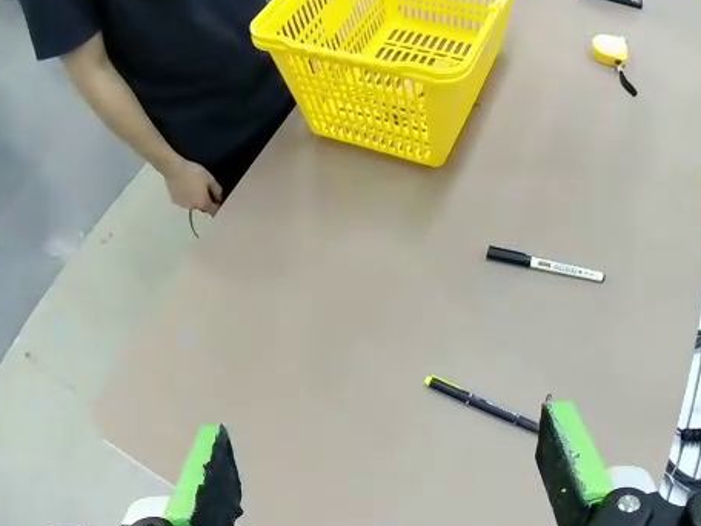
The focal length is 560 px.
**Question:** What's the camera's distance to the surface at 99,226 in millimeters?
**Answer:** 1878

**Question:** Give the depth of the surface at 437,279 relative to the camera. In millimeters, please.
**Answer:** 614

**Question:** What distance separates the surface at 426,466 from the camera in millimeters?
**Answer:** 510

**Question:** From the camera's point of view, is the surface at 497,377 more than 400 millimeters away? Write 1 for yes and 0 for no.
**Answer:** 1

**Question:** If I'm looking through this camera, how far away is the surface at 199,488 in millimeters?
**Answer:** 109

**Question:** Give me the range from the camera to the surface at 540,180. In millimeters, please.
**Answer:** 666

